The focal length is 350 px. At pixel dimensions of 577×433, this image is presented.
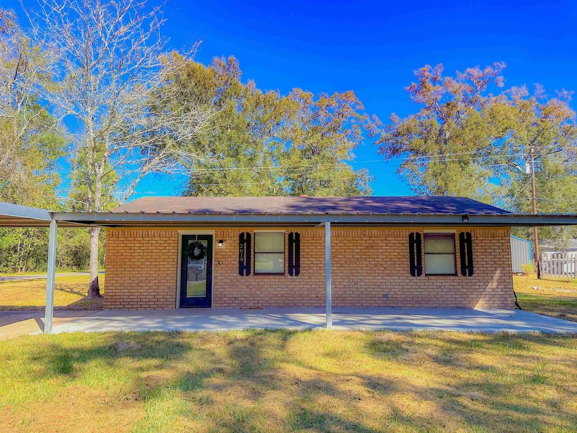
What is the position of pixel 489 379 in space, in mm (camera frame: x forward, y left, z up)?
(4180, -2423, -1955)

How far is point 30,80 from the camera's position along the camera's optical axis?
46.0 feet

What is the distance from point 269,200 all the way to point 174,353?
6.23 m

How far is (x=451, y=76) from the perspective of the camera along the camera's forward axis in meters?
25.9

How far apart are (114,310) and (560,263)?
20.9m

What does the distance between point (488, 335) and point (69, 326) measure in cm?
779

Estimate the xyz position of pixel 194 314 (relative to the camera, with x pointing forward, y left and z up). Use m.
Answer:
(7.94, 2.16, -2.25)

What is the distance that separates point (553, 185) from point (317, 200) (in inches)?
828

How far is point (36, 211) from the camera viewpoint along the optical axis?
591 centimetres

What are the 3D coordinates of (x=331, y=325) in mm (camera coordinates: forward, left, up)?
(6520, -798, -2046)

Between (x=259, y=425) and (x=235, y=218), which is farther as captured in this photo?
(x=235, y=218)

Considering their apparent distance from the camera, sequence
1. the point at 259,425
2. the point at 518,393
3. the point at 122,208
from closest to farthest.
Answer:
the point at 259,425 → the point at 518,393 → the point at 122,208

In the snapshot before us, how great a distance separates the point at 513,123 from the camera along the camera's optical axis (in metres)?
23.6

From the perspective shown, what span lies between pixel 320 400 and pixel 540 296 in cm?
1133

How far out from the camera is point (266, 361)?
15.7ft

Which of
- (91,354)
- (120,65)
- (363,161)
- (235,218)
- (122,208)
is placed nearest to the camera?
(91,354)

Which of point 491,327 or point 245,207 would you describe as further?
point 245,207

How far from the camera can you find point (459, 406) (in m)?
3.48

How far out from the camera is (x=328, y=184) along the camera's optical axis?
23156mm

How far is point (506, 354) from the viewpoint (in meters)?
5.06

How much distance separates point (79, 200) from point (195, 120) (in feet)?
19.5

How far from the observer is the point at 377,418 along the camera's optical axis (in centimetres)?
323
